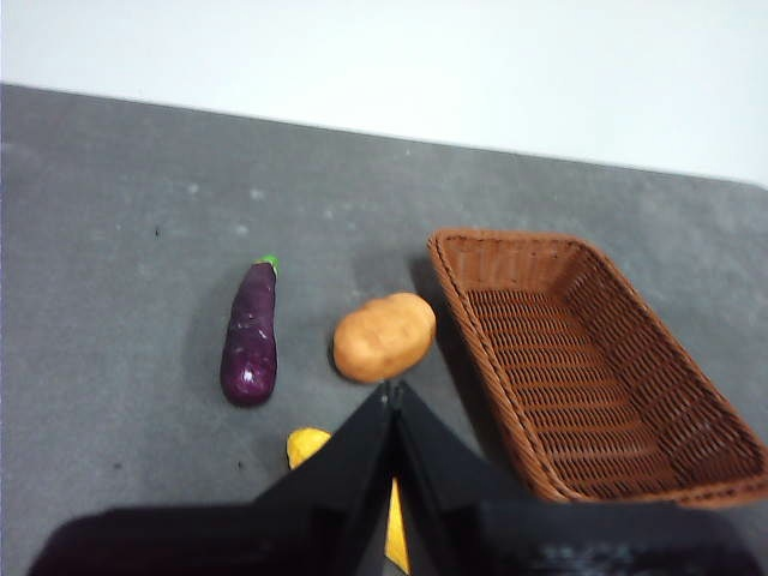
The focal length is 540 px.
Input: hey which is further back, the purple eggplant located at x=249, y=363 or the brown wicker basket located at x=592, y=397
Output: brown wicker basket
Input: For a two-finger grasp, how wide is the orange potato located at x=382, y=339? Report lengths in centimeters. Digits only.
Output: 6.0
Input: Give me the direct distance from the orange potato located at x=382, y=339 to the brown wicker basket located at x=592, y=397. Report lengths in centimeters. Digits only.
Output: 20.4
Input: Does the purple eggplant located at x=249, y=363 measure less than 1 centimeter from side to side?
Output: nope
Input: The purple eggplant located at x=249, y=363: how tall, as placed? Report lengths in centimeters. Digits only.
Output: 4.0
